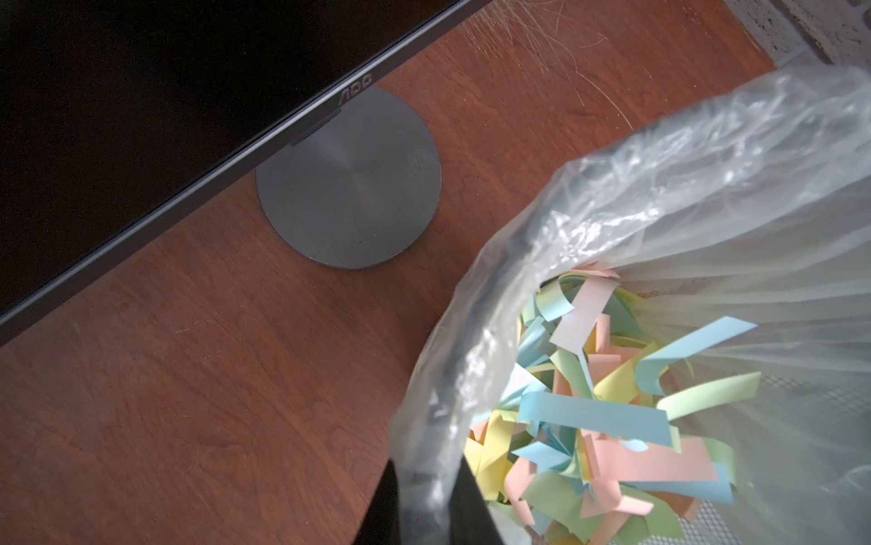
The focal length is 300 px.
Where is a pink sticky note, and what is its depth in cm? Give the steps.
Location: (573, 332)
Endpoints: (564, 348), (601, 277)
Size in the image = √((601 - 564)² + (348 - 277)²) = 80 px
Actual size ≈ 5.6 cm
Depth = focal length × actual size / size in the image = 300 × 5.6 / 80 = 21.0 cm
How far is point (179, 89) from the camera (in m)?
0.121
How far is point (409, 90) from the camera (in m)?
0.347
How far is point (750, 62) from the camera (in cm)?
40.6
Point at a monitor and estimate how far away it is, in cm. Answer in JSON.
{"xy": [152, 97], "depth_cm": 11.9}
